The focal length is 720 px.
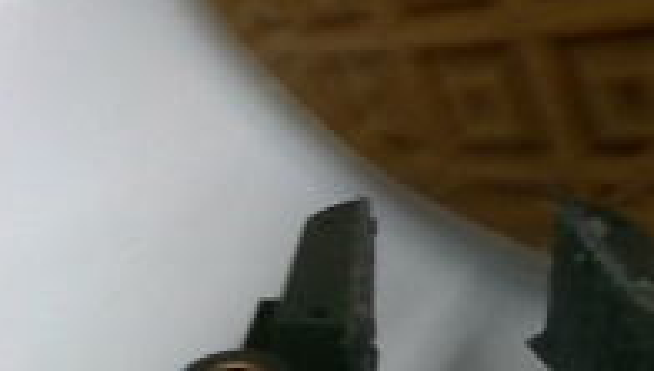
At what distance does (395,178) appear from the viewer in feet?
0.48

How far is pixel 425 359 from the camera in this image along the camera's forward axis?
5.05 inches

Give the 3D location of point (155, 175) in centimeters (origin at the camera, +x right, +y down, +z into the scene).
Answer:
(-3.5, -0.2, 15.3)

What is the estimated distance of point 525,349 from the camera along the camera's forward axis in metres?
0.13

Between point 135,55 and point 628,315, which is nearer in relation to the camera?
point 628,315

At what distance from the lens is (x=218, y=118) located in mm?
160

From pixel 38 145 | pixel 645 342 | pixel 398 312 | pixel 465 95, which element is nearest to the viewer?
pixel 645 342

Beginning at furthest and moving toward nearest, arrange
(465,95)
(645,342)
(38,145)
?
(38,145)
(465,95)
(645,342)

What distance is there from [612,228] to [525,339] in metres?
0.05

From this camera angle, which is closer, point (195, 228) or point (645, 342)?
point (645, 342)

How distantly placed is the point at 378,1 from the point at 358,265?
51 mm

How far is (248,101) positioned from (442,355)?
0.230 feet

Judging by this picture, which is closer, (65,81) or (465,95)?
(465,95)

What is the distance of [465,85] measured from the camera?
11.7cm

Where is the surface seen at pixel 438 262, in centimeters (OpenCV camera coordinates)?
(2.2, 1.5, 13.9)

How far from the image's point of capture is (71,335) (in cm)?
13.5

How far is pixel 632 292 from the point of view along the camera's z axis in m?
0.07

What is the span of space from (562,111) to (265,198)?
0.07 m

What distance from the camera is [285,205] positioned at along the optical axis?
147mm

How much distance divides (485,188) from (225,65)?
7.0cm

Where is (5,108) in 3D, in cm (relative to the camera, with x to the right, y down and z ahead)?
(-6.9, -1.6, 16.4)

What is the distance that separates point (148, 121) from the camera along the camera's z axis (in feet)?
0.53

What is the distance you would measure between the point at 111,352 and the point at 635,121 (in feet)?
0.32
